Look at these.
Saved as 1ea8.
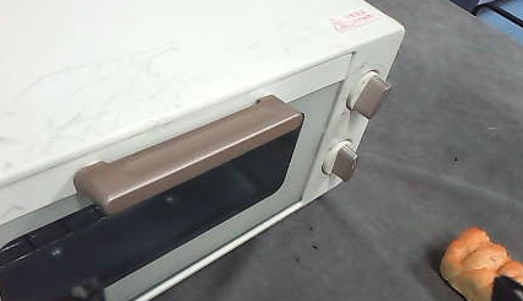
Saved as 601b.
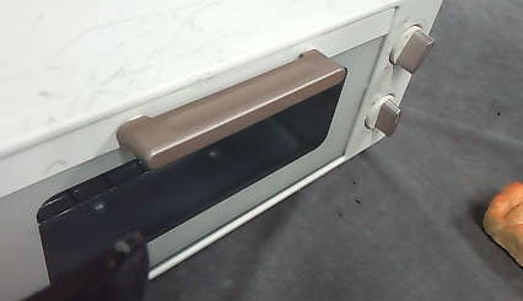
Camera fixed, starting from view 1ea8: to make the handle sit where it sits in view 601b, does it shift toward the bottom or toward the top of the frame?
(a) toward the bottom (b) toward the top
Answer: b
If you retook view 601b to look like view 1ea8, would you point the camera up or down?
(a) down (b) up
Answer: b
